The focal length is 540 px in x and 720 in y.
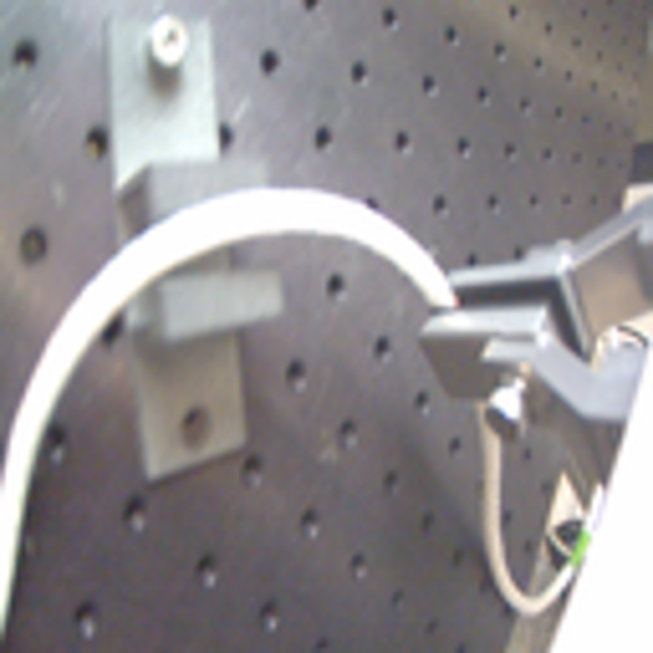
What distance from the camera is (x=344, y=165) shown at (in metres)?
0.170

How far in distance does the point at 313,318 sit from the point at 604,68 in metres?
0.266

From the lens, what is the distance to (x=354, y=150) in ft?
0.567

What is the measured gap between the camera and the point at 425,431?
19.5 centimetres

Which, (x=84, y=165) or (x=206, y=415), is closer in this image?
(x=84, y=165)

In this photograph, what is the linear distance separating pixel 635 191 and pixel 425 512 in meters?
1.429

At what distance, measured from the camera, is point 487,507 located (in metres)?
0.188

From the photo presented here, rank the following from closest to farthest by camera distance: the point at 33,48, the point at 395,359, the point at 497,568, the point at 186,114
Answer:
the point at 33,48, the point at 186,114, the point at 395,359, the point at 497,568

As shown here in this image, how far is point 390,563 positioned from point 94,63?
0.503 feet

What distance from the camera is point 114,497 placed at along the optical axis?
0.125m

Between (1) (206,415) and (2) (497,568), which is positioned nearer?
(1) (206,415)

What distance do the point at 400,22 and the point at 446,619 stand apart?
0.584ft

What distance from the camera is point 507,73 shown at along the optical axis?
0.755ft

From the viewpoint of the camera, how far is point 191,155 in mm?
135

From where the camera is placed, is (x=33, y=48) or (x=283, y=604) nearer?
(x=33, y=48)

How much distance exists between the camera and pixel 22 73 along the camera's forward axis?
0.109 meters

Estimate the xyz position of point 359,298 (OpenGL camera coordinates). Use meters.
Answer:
(0.009, 0.008, -0.174)

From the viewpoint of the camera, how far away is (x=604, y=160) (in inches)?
11.80

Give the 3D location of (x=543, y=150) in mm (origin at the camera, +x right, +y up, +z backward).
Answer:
(107, 68, -250)

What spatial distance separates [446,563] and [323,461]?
0.073 metres

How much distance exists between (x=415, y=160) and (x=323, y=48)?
48mm

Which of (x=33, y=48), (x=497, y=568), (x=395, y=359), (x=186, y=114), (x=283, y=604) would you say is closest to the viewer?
(x=33, y=48)

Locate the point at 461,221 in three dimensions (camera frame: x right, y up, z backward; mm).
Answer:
(52, 32, -207)
